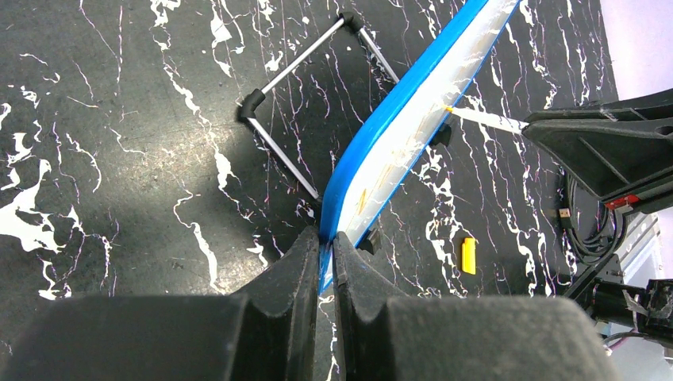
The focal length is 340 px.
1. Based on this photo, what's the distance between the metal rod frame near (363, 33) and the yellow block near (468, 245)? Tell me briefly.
They're about 0.261 metres apart.
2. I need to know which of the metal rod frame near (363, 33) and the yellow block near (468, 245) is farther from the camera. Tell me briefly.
The yellow block sits farther back.
